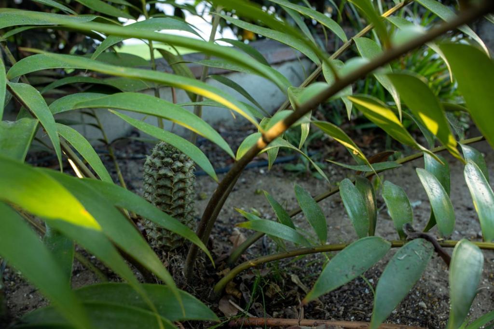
Checking: how far is the spot at column 413, row 264 from my camera right now? Answer: around 78.2 centimetres
Checking: how far is the green leaf near column 127, row 73 from my camera right now? Answer: around 70.9 centimetres
Checking: how far is the thorny stem near column 333, row 191 from my camera right now? Answer: around 111.2 centimetres
Checking: how far is the dark green leaf near column 172, row 141 from my camera right now? Answer: around 85.5 centimetres
Checking: how far is the sunlit leaf near column 426, row 108 from my camera right now? Answer: around 75.6 centimetres
Checking: how far is the spot at column 473, row 59 from my camera right now? Answer: around 71.0 centimetres
Give me the depth of the spot at column 227, row 216. Answer: around 157.6 centimetres
